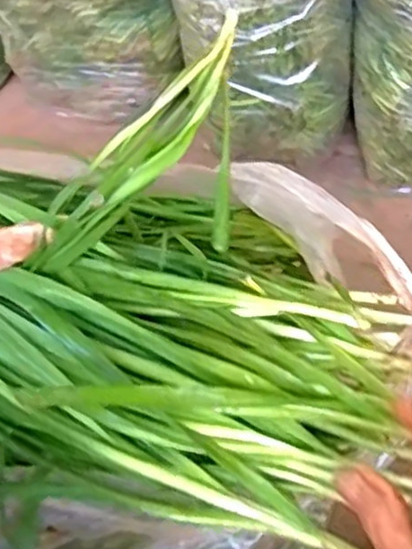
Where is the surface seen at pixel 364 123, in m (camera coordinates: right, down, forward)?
(0.275, -0.262, 1.181)

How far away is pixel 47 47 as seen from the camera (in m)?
1.254

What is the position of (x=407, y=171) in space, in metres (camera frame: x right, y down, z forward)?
(0.348, -0.178, 1.176)

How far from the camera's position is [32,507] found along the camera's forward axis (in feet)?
1.557

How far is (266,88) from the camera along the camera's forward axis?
1142 millimetres

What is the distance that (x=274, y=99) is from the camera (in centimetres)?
114.8

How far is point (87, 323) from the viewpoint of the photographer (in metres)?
0.360

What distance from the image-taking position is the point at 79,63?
1.246 meters

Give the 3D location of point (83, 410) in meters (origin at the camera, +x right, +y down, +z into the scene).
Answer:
(-0.059, 0.065, 0.364)

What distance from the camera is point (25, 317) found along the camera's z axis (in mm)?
359

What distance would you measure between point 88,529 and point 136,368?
16.4cm

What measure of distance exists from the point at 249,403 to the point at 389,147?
2.954ft

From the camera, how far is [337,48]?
1.156 meters

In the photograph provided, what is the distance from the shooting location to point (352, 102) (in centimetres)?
125.4

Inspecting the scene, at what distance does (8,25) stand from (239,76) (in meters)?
0.430
